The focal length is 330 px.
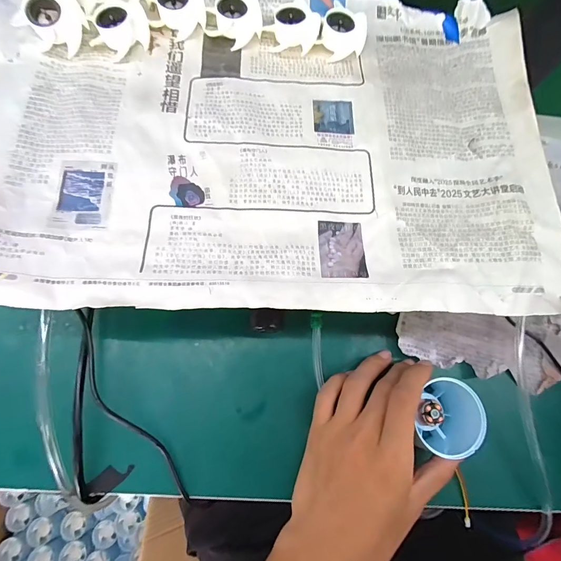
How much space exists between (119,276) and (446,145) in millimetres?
242

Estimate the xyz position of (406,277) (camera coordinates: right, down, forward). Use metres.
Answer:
(0.078, -0.002, 0.202)

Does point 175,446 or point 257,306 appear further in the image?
point 175,446

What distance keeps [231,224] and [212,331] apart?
0.101m

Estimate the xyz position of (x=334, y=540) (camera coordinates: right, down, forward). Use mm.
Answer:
(35, 166, 212)

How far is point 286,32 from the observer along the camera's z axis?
25.0cm

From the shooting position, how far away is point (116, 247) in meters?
0.197

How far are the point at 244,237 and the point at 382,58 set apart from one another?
193 mm

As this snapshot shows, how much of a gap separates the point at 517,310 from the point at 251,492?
0.731ft

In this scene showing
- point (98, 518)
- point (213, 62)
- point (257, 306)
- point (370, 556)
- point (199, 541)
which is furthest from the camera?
point (98, 518)

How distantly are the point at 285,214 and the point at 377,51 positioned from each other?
6.71 inches

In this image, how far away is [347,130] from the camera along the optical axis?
237 millimetres

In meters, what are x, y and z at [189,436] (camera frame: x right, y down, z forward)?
(-0.070, 0.119, 0.253)

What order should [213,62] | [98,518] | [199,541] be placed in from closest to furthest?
1. [213,62]
2. [199,541]
3. [98,518]

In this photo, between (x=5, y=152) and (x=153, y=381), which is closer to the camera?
(x=5, y=152)

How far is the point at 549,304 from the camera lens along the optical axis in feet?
0.670

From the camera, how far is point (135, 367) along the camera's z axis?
0.268 metres

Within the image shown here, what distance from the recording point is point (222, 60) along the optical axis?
246 mm

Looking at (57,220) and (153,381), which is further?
(153,381)

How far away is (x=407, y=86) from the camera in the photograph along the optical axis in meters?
0.250

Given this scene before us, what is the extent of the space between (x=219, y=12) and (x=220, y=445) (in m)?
0.327

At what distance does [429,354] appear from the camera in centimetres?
26.9

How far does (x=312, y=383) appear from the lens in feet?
0.850
